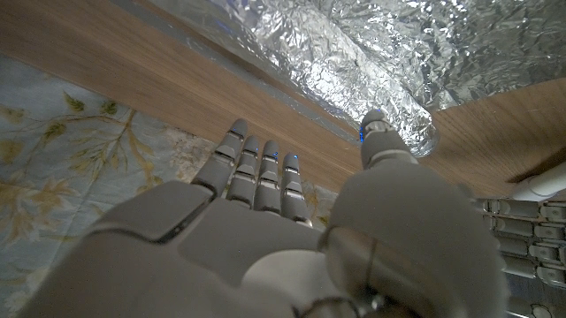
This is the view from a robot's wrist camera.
distance camera to the surface at (107, 170):
0.36 metres
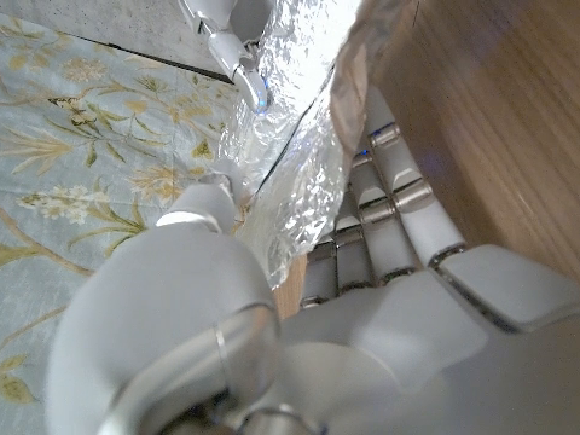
distance camera to the surface at (50, 129):
0.55 metres
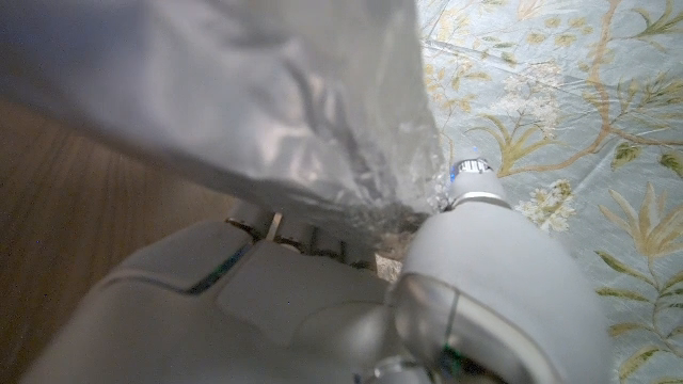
distance camera to the surface at (568, 98):
0.43 metres
